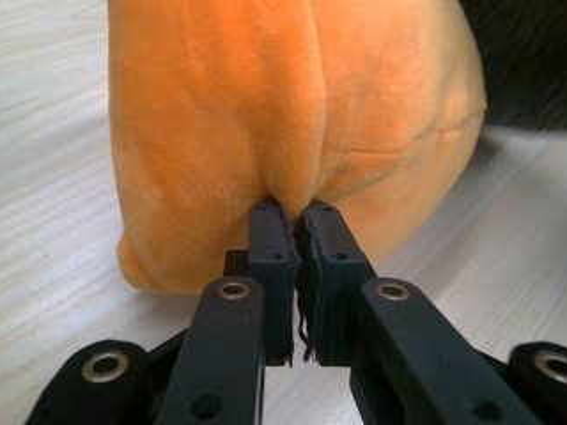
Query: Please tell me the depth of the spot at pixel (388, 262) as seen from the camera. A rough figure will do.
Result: 7 inches
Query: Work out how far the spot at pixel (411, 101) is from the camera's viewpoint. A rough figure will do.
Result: 5 inches
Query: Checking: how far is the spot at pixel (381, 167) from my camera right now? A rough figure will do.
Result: 4 inches
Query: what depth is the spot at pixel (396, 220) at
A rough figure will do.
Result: 5 inches
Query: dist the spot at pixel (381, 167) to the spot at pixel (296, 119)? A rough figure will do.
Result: 1 inch
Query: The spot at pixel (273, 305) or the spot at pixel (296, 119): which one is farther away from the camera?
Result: the spot at pixel (296, 119)
